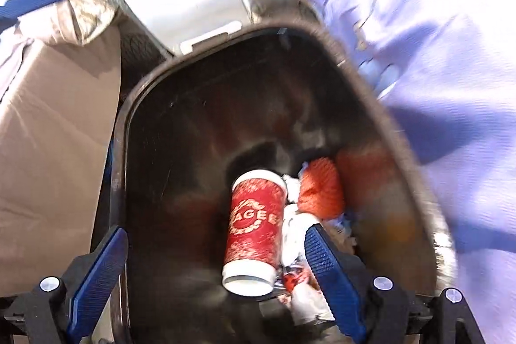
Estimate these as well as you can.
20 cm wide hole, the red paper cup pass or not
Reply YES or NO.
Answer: YES
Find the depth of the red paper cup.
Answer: I'd say 29.9 cm.
